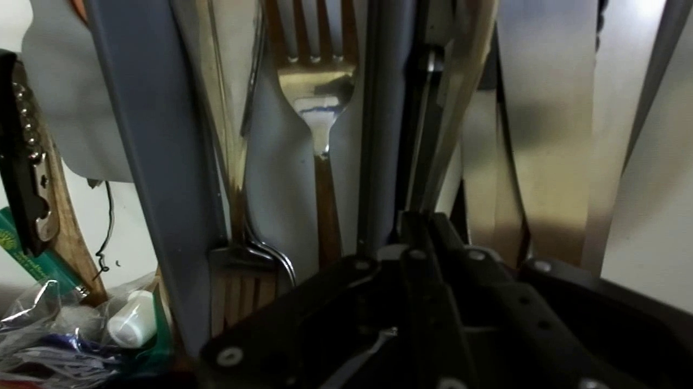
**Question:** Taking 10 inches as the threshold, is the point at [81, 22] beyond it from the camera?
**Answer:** Nope

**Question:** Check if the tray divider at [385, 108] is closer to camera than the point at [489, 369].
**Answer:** Nope

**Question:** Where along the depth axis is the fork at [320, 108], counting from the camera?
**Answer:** I'd say 19.8 centimeters.

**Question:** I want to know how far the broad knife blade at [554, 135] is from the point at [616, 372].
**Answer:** About 12.7 centimeters apart.

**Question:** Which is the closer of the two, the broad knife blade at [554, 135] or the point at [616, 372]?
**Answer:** That's the point at [616, 372].

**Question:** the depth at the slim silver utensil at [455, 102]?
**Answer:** It's 16.9 centimeters away.

